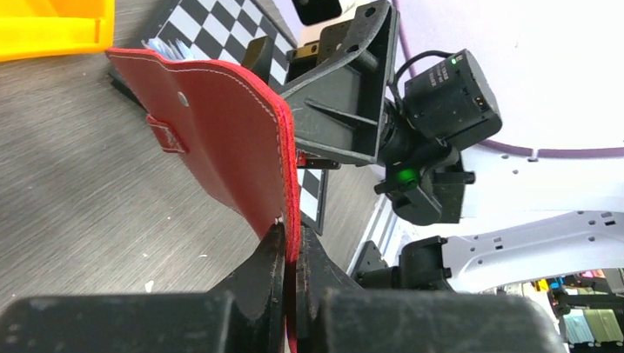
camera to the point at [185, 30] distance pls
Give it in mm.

Close to 436 mm.

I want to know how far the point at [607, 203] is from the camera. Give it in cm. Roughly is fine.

I'd say 34 cm.

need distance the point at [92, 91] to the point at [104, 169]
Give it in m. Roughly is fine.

Looks like 0.08 m.

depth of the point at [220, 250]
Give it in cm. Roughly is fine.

39 cm from the camera.

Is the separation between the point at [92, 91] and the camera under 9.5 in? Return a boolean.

false

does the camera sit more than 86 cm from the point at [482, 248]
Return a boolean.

false

